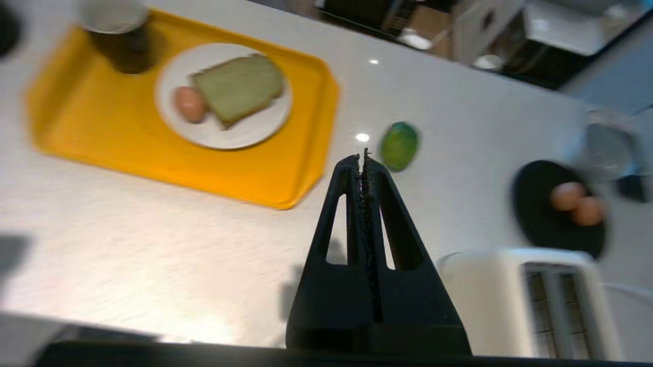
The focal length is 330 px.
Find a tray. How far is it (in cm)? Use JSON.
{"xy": [98, 126], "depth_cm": 47.8}
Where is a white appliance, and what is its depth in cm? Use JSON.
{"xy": [506, 274], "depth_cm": 36.9}
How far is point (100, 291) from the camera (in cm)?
40.2
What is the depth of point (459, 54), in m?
1.630
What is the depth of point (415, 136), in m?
0.523
